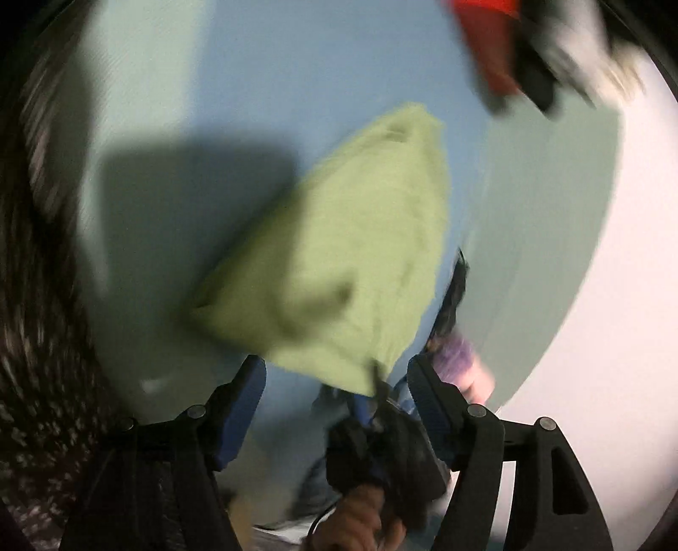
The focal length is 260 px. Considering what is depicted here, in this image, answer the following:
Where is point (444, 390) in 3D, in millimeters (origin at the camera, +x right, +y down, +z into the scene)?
(38, 37, 82)

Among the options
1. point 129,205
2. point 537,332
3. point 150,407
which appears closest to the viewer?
point 129,205

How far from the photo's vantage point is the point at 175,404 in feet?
0.334

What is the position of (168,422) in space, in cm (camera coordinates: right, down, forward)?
(-5.3, 4.3, 6.1)

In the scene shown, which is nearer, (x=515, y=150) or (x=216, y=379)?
(x=216, y=379)

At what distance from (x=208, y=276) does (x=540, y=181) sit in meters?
0.607

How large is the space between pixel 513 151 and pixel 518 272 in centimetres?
27.5

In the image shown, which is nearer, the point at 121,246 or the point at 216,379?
the point at 121,246

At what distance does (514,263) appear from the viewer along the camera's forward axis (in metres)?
0.502

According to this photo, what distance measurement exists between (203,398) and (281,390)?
6.4 cm

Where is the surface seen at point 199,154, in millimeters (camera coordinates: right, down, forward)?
(-47, -45, 73)

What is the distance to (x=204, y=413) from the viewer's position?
0.068 metres

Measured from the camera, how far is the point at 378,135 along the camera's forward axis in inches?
5.23

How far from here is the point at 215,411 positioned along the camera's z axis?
0.070m

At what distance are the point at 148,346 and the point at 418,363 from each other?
4.34 inches

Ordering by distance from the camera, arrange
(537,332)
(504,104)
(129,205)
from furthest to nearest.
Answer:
(537,332)
(504,104)
(129,205)

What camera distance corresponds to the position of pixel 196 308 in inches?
3.79

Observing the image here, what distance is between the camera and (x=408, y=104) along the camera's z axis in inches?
5.79

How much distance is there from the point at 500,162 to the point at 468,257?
0.234m

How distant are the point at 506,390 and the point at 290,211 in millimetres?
833

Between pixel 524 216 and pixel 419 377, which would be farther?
pixel 524 216

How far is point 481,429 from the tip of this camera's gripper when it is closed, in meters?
0.084

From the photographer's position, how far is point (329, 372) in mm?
184

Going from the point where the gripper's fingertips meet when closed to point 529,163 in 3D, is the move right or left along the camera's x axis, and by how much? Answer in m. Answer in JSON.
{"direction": "right", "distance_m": 0.403}

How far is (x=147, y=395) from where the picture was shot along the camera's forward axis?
0.285ft

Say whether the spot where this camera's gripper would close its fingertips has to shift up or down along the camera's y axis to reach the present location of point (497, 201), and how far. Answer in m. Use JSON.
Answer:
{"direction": "up", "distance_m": 0.218}

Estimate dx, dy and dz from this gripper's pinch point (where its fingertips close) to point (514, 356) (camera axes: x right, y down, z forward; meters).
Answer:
(0.489, 0.160, 0.453)
